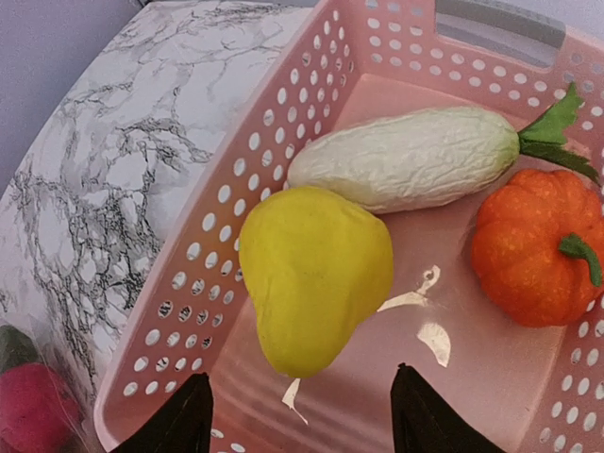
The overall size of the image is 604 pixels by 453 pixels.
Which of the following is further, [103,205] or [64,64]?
[64,64]

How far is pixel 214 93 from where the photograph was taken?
0.909 ft

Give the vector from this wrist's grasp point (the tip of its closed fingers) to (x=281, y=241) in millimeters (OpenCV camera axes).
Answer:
(-8, -45, 33)

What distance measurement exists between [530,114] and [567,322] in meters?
0.142

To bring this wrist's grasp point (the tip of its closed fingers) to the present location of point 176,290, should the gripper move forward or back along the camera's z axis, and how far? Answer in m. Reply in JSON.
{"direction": "forward", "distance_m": 0.045}

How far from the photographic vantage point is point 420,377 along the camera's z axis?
8.2 centimetres

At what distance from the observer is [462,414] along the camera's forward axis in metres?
0.142

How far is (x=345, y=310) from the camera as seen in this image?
12.2 centimetres

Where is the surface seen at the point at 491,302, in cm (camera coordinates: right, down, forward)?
(11.1, 4.4, 15.8)

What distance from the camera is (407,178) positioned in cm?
15.4

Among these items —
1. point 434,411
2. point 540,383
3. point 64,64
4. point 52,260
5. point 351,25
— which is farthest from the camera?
point 64,64

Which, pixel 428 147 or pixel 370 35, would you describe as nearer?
pixel 428 147

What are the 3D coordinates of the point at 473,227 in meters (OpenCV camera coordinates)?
(0.106, 0.002, 0.173)

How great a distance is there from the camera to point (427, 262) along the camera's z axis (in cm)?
17.6

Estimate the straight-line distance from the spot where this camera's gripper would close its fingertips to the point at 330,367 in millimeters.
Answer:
85

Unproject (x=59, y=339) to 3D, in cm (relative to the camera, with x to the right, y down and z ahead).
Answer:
(-21.9, 10.7, 23.5)

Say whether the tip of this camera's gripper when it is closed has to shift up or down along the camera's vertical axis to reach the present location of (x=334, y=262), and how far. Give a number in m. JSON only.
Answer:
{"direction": "up", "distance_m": 0.036}

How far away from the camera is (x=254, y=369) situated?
18.2cm

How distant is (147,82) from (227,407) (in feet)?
1.088

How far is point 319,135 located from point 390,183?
0.232ft

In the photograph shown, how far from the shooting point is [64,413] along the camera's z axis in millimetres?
169

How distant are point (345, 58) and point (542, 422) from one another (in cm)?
25.7

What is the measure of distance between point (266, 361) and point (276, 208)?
0.100 meters

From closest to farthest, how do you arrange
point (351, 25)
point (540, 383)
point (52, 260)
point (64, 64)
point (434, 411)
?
point (434, 411) < point (540, 383) < point (351, 25) < point (52, 260) < point (64, 64)

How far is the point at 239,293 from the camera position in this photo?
0.188m

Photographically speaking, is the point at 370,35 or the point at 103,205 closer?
the point at 370,35

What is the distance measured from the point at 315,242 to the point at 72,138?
37.0 centimetres
